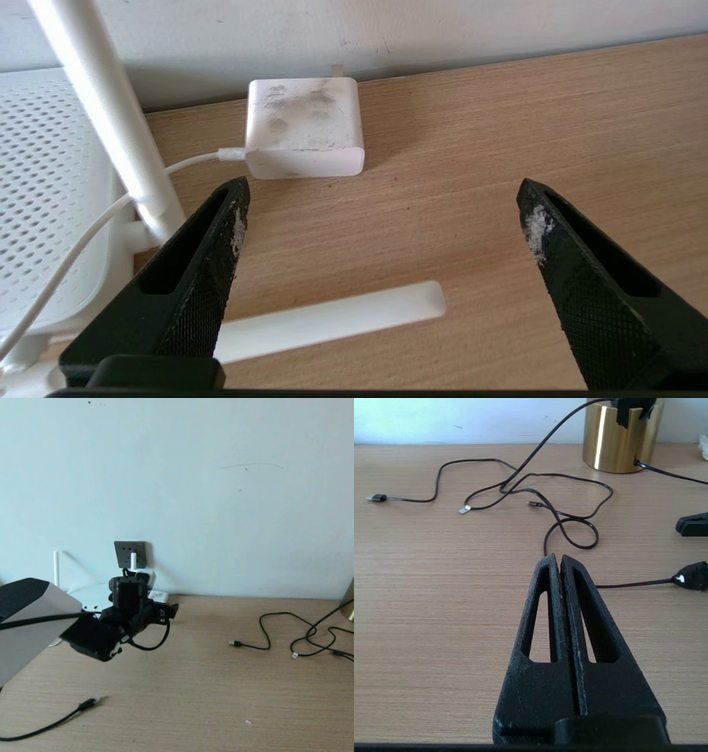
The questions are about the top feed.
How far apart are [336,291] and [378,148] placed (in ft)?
0.335

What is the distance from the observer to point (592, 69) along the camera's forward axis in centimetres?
27.9

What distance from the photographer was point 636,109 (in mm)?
261

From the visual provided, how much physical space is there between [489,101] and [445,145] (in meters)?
0.056

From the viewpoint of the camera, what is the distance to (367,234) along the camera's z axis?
210mm

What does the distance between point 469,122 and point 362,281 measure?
13.8 cm

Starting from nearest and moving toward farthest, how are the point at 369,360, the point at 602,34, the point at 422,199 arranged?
the point at 369,360
the point at 422,199
the point at 602,34

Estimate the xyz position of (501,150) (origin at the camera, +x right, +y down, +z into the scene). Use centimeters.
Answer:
(10.0, -3.6, 24.2)

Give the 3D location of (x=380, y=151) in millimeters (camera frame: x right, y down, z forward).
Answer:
(18, -35, 241)

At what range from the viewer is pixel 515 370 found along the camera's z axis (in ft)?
0.582

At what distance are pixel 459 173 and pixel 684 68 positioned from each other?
222 millimetres

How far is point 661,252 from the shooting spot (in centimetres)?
21.0

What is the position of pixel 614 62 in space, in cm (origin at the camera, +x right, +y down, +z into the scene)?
(21.0, -11.3, 28.3)

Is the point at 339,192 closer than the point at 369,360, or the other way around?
the point at 369,360

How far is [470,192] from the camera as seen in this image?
8.90 inches

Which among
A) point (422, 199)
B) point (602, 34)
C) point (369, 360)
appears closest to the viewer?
point (369, 360)

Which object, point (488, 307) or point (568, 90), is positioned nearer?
point (488, 307)

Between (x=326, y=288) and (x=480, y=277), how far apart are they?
0.086m

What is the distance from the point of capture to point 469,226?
21.5 centimetres

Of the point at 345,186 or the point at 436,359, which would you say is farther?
the point at 345,186

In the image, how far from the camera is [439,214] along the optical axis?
0.218 metres

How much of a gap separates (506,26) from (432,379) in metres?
0.262

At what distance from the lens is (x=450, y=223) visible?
0.706ft
